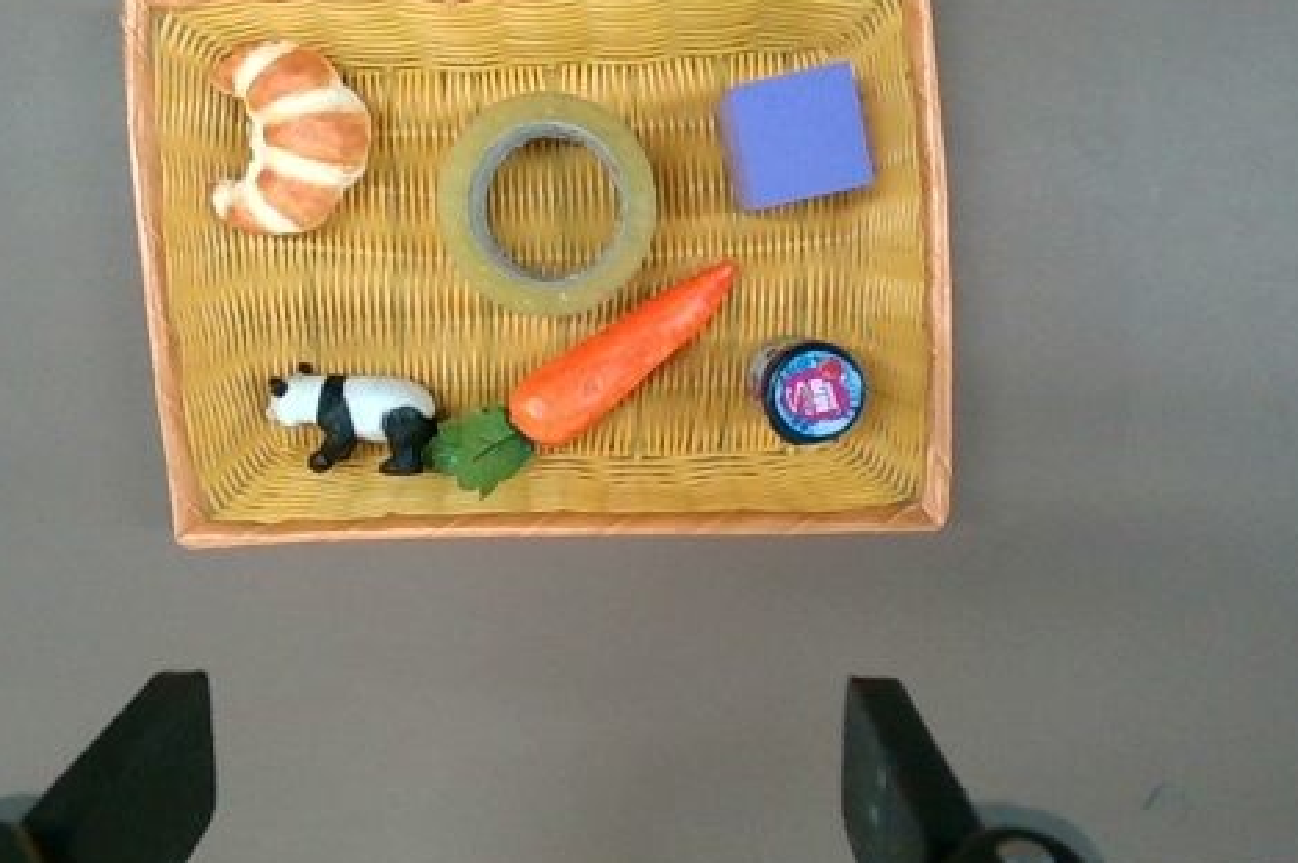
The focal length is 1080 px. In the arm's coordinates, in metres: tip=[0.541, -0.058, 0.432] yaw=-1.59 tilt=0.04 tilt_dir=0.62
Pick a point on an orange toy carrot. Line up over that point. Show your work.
Orange toy carrot: at (565, 394)
Where the gripper would land: (596, 410)
Gap right in the image: about -0.016 m
Gap up in the image: about 0.009 m
Image right, in the arm's axes = (cos(yaw), sin(yaw)) = (cos(-1.59), sin(-1.59)) = (-0.019, -1.000)
Image up, in the arm's axes = (-sin(yaw), cos(yaw)) = (1.000, -0.019)
Move = gap right * image right + gap up * image up = -0.016 * (-0.019, -1.000) + 0.009 * (1.000, -0.019) = (0.009, 0.016) m
New position = tip + move = (0.541, -0.058) + (0.009, 0.016) = (0.550, -0.042) m
Distance to move = sqrt(0.009^2 + 0.016^2) = 0.018 m
Lined up before the move (within 0.02 m)? 0.018 < 0.02, so yes
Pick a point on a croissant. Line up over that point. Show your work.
Croissant: at (305, 117)
Where the gripper would land: (596, 410)
Gap right in the image: about -0.142 m
Gap up in the image: about 0.154 m
Image right, in the arm's axes = (cos(yaw), sin(yaw)) = (cos(-1.59), sin(-1.59)) = (-0.019, -1.000)
Image up, in the arm's axes = (-sin(yaw), cos(yaw)) = (1.000, -0.019)
Move = gap right * image right + gap up * image up = -0.142 * (-0.019, -1.000) + 0.154 * (1.000, -0.019) = (0.157, 0.139) m
New position = tip + move = (0.541, -0.058) + (0.157, 0.139) = (0.698, 0.081) m
Distance to move = sqrt(0.157^2 + 0.139^2) = 0.210 m
Lined up before the move (within 0.02 m)? 0.210 >= 0.02, so no
